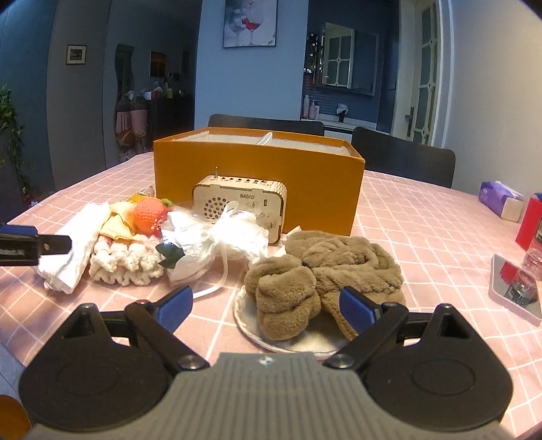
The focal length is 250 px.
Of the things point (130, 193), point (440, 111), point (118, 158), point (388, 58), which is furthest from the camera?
point (118, 158)

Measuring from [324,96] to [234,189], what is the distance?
2.425 metres

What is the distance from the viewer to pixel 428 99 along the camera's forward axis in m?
1.323

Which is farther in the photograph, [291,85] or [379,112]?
[379,112]

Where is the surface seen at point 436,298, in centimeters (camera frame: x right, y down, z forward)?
(19.3, 7.8, 23.7)

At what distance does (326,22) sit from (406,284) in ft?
8.785

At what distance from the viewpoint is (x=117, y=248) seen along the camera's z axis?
0.720 ft

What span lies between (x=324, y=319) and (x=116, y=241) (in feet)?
0.701

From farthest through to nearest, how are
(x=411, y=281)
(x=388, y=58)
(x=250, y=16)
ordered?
(x=388, y=58) > (x=250, y=16) > (x=411, y=281)

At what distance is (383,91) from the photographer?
2.010m

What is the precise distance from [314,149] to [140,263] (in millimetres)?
386

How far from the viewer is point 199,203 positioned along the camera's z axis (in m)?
0.304

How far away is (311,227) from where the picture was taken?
1.105 feet

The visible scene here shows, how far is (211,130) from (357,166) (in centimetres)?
33.9

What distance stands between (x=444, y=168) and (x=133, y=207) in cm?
92.9

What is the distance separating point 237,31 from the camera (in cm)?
158.9

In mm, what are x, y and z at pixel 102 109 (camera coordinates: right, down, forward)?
(-1801, -1313, 2109)

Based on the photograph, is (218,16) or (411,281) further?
(218,16)

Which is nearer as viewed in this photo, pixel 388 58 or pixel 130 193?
pixel 130 193

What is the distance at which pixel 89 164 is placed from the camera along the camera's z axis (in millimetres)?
2126

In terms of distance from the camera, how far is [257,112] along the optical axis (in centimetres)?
191.7

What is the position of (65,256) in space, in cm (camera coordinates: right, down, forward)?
(-19.2, 2.5, 18.4)

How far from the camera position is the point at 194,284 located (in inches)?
9.27
